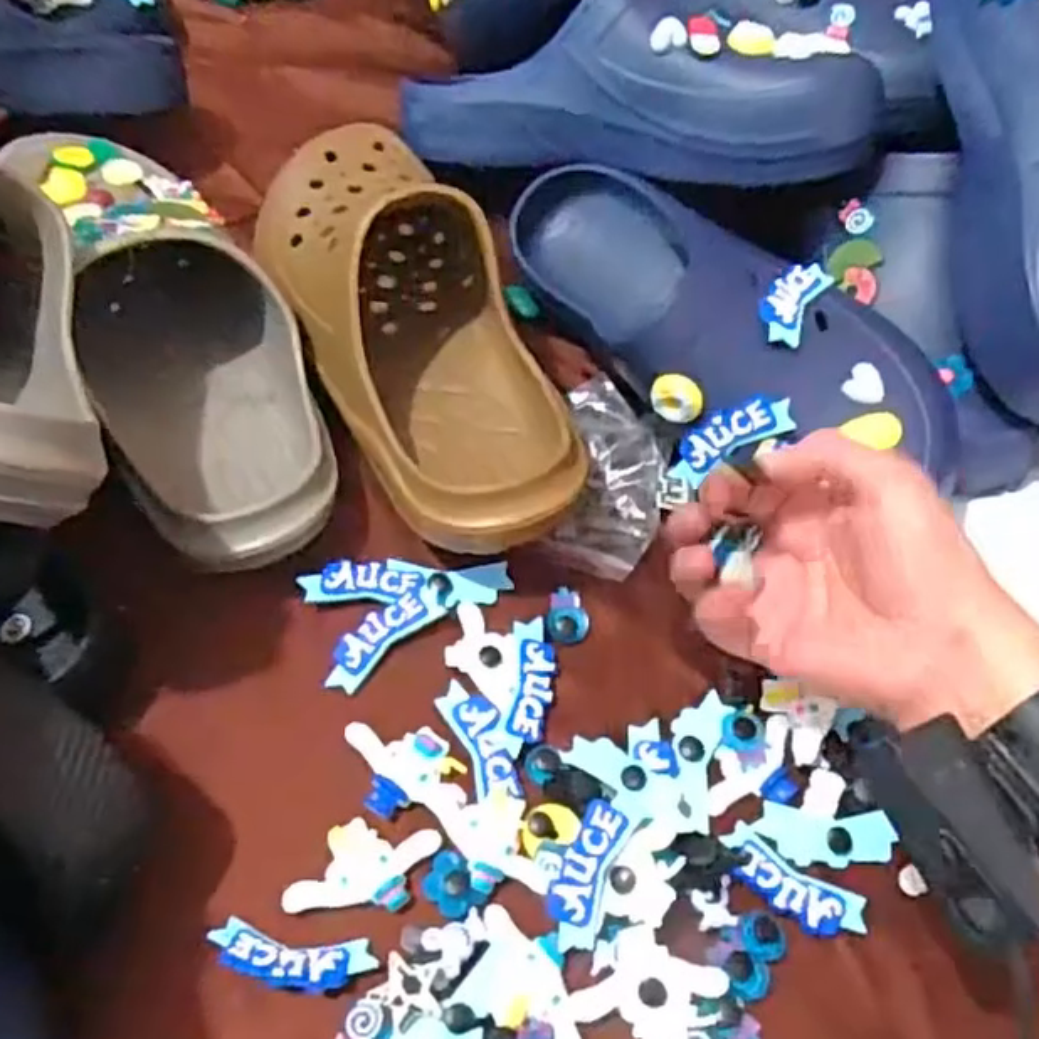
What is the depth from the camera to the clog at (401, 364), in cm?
49.8
